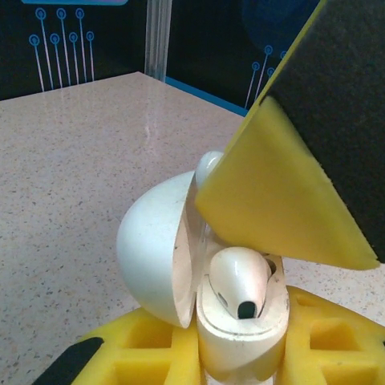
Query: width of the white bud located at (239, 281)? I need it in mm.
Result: 13 millimeters
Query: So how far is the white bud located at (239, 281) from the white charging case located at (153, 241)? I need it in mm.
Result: 19 millimeters
